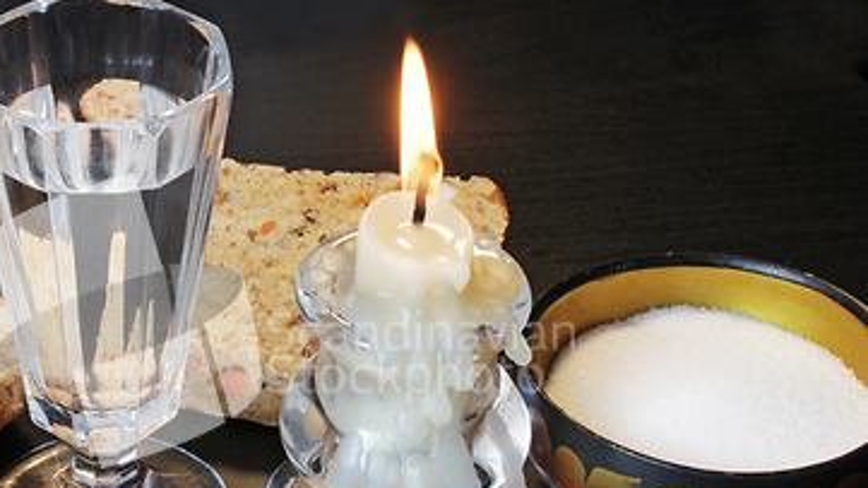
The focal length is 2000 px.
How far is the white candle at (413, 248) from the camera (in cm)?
36.0
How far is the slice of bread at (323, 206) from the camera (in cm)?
48.0
